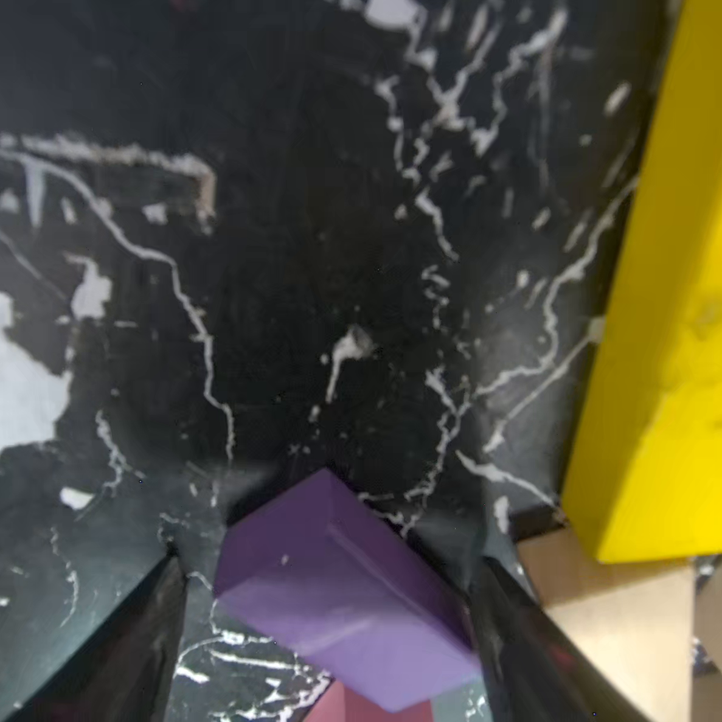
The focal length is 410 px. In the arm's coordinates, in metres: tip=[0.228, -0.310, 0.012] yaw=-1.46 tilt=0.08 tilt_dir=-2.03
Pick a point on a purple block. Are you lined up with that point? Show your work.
Purple block: at (317, 578)
Going straight down, the gripper lands at: (332, 581)
Offset right in the picture ≈ -0.003 m
Offset up in the picture ≈ 0.018 m
Picture right, in the arm's axes = (cos(yaw), sin(yaw)) = (cos(-1.46), sin(-1.46)) = (0.111, -0.994)
Picture up, in the arm's axes = (-sin(yaw), cos(yaw)) = (0.994, 0.111)
Move = offset right × picture right + offset up × picture up = -0.003 × (0.111, -0.994) + 0.018 × (0.994, 0.111) = (0.018, 0.005) m
New position = tip + move = (0.228, -0.310) + (0.018, 0.005) = (0.246, -0.305) m
Distance to move = √(0.018² + 0.005²) = 0.019 m
Lined up (within 0.02 m)? 0.019 < 0.02, so yes
